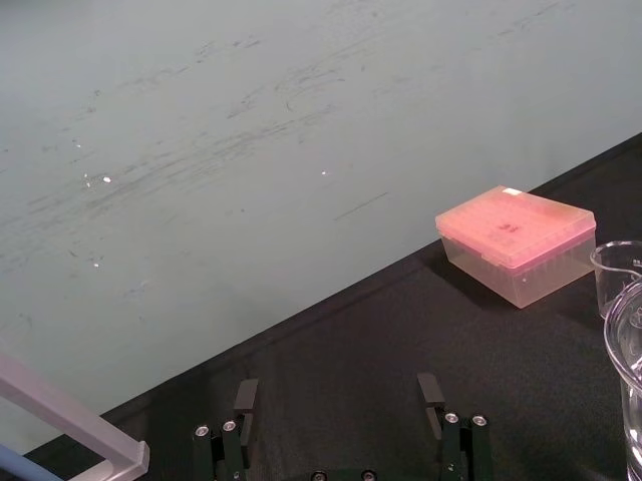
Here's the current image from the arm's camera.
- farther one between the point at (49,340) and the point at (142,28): the point at (49,340)
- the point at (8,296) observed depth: 0.61 meters
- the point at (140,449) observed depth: 0.37 meters
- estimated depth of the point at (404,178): 0.71 meters
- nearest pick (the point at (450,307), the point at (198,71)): the point at (450,307)
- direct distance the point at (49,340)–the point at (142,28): 0.51 meters
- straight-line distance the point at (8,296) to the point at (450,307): 0.65 meters
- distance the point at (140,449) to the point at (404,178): 0.56 meters
